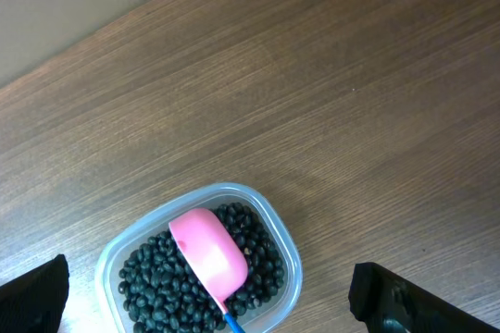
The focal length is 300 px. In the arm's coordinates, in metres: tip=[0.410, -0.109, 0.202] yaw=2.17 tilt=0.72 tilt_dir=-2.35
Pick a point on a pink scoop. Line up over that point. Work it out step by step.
Pink scoop: at (214, 257)
Where the gripper would land: (246, 261)
Offset right in the image ≈ -0.021 m
Offset up in the image ≈ 0.003 m
Image right, in the arm's axes = (cos(yaw), sin(yaw)) = (cos(2.17), sin(2.17)) = (-0.564, 0.826)
Image up, in the arm's axes = (-sin(yaw), cos(yaw)) = (-0.826, -0.564)
Move = offset right × image right + offset up × image up = -0.021 × (-0.564, 0.826) + 0.003 × (-0.826, -0.564) = (0.009, -0.019) m
Goal = tip + move = (0.410, -0.109) + (0.009, -0.019) = (0.419, -0.128) m
Length of the move = √(0.009² + (-0.019)²) = 0.021 m
Lined up before moving (within 0.02 m)? 0.021 ≥ 0.02, so no
